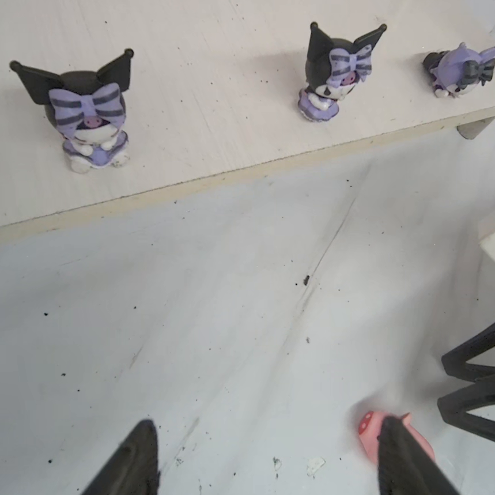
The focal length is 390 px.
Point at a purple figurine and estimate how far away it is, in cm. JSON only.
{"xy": [462, 67], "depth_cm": 30.1}
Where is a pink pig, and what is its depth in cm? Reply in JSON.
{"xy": [366, 420], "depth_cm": 26.1}
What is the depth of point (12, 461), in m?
0.204
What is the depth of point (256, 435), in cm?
24.1
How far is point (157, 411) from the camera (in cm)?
23.2
